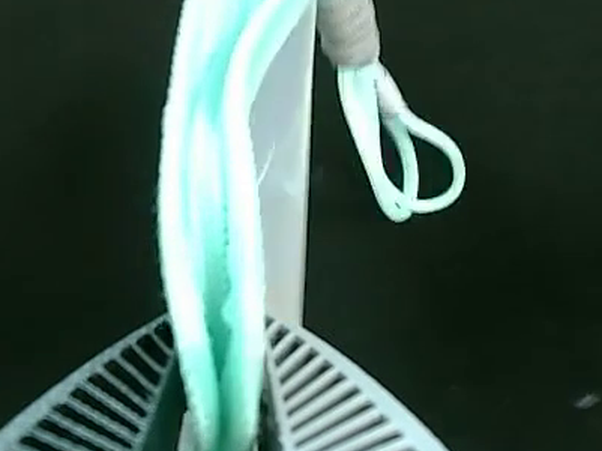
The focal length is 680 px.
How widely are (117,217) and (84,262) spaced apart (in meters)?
0.028

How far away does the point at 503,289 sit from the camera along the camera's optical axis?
28.4 cm

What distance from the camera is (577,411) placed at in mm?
266

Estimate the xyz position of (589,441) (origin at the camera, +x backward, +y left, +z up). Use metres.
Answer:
(-0.263, -0.109, -0.081)

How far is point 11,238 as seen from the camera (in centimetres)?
35.4

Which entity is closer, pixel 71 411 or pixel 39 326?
pixel 71 411

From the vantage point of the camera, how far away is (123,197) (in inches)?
13.55

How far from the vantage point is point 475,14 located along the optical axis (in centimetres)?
32.9

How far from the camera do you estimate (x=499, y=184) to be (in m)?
0.299

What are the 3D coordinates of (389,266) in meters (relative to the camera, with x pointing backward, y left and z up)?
(-0.296, -0.038, -0.018)

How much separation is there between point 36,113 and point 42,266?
90 millimetres

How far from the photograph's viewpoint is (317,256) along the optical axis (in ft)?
0.998

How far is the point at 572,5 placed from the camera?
0.317 metres

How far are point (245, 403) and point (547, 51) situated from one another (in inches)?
10.07

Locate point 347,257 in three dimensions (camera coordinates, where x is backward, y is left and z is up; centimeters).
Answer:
(-30.1, -2.1, -1.4)

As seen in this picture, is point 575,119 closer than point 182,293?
No

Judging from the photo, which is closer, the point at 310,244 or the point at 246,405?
the point at 246,405

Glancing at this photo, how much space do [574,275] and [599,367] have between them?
3.7cm

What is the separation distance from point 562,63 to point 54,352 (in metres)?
0.272

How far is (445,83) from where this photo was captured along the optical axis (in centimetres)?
32.0

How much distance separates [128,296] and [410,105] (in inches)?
6.41
